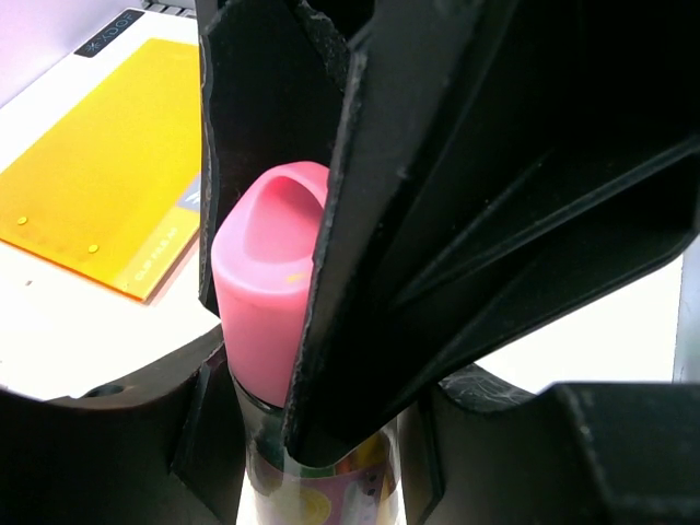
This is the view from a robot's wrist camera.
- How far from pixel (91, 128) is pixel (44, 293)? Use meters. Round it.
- 0.20 m
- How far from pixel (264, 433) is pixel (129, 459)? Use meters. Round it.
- 0.05 m
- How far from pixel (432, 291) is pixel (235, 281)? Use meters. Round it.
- 0.04 m
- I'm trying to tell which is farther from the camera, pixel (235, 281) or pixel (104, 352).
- pixel (104, 352)
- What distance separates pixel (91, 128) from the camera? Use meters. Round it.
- 0.45 m
